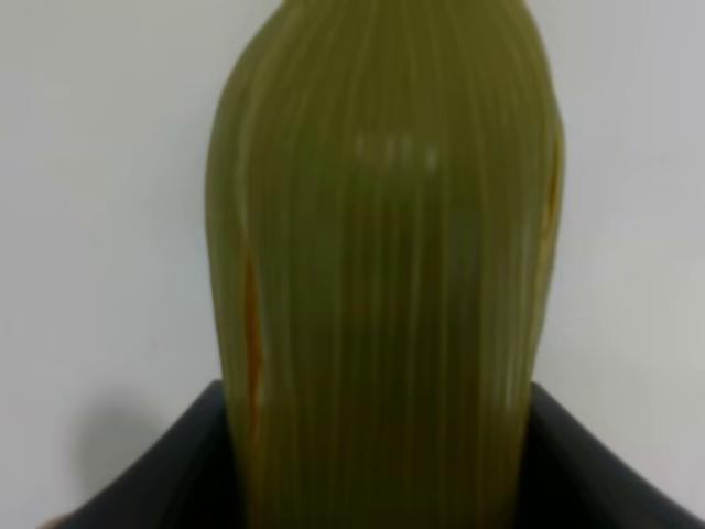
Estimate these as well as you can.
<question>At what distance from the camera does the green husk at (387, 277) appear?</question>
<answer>approx. 8.3 centimetres</answer>
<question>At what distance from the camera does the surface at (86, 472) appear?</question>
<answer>approx. 35.4 centimetres</answer>
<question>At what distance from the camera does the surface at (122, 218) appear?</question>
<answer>approx. 36.2 centimetres</answer>
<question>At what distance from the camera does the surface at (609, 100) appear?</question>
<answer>approx. 29.8 centimetres</answer>
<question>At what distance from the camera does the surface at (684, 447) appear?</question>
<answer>approx. 26.8 centimetres</answer>
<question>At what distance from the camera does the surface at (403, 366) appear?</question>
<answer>approx. 8.5 centimetres</answer>
